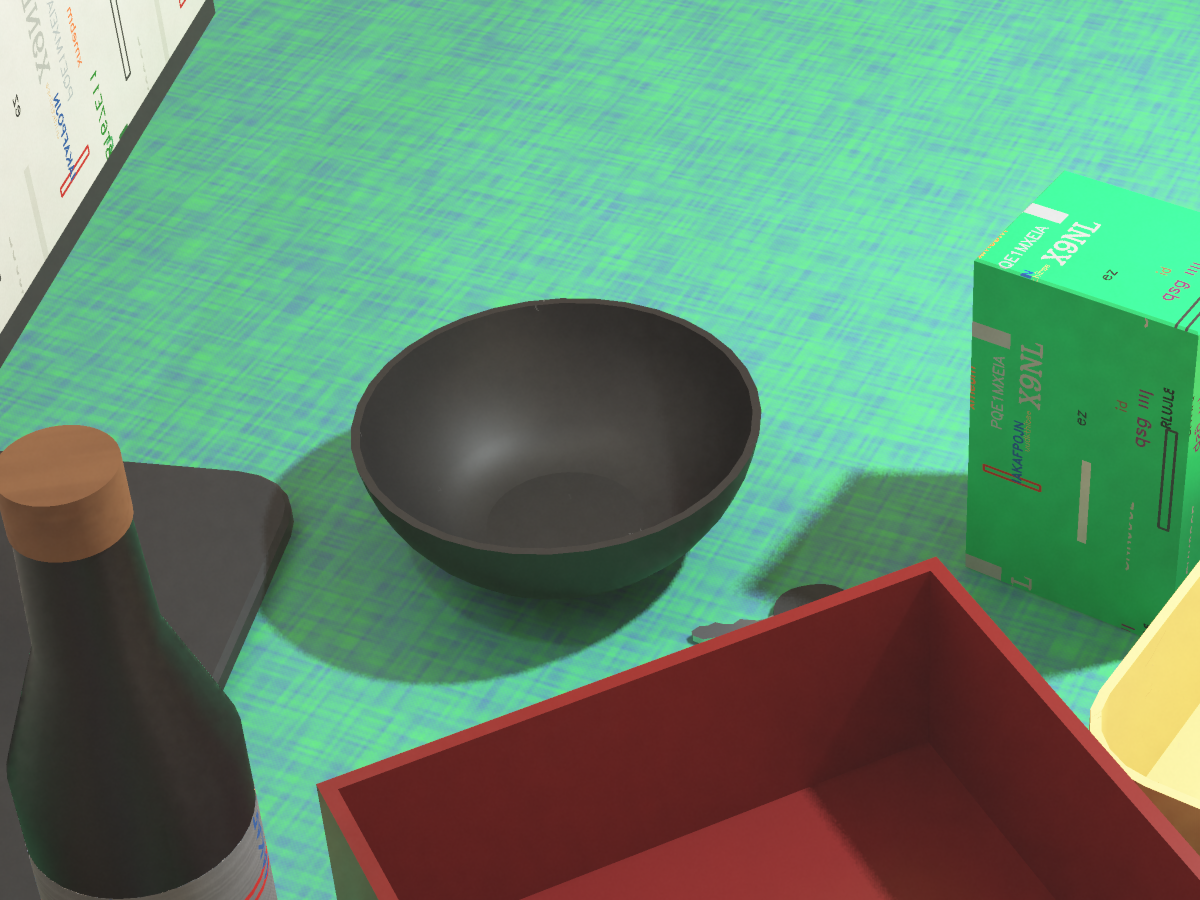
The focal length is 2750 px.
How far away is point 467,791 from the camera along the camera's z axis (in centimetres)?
79.2

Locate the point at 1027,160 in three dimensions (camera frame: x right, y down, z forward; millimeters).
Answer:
(175, -119, 1128)

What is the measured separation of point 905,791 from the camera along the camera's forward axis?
2.798 feet

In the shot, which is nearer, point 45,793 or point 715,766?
point 45,793

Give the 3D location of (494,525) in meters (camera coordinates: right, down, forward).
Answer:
(-0.037, 0.026, 0.963)

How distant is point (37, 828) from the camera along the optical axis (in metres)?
0.682

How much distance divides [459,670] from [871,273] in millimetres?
263

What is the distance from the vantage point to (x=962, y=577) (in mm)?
932

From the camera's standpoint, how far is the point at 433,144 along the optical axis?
116.5 centimetres

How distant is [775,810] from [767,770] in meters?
0.015

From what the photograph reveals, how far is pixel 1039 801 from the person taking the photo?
803 mm

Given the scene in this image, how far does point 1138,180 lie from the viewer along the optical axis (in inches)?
43.75

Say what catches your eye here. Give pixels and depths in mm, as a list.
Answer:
- bowl [557,444]: 990 mm

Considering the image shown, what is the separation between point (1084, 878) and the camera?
0.791m

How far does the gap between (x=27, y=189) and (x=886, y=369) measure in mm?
322

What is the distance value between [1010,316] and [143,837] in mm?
332

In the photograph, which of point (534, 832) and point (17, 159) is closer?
point (534, 832)
